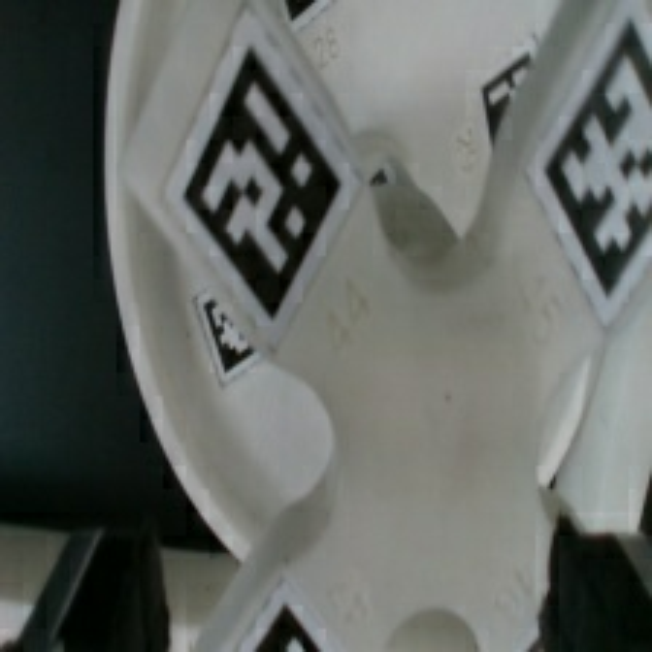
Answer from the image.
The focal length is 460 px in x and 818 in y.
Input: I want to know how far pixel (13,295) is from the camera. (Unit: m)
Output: Close to 0.193 metres.
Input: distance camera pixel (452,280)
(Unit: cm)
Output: 8.7 centimetres from the camera.
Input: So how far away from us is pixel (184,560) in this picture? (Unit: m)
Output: It's about 0.214 metres away.
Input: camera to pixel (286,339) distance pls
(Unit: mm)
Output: Pixel (286,339) sits about 86 millimetres away.
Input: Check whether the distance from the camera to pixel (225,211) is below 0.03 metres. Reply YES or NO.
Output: NO
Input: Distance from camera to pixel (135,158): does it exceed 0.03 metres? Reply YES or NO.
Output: YES
